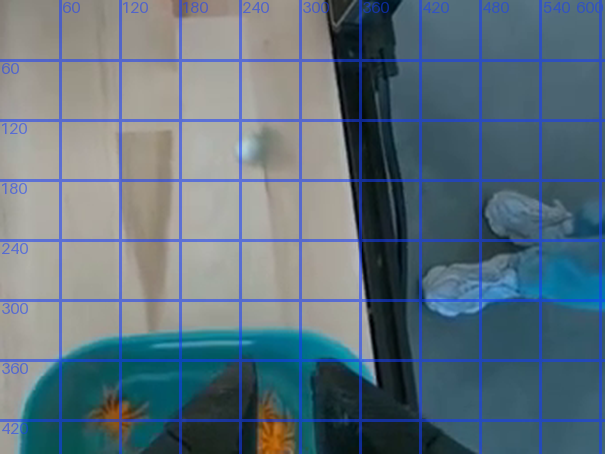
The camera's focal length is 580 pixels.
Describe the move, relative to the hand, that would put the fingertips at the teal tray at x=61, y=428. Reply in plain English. The end effector reaches the teal tray at x=61, y=428 with its fingertips after moving 9.3 cm left, 9.8 cm down and 13.3 cm forward.
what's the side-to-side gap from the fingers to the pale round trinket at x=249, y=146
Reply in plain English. Seen from the wrist camera, the pale round trinket at x=249, y=146 is offset from the fingertips by 0.4 cm left.
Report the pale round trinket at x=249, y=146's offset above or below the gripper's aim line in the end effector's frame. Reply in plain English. In the gripper frame, the vertical correction needed to align with the pale round trinket at x=249, y=146 is 1.9 cm up.
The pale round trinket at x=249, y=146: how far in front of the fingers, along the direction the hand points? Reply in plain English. Measured along the approach axis, the fingertips are short of the pale round trinket at x=249, y=146 by 24.6 cm.
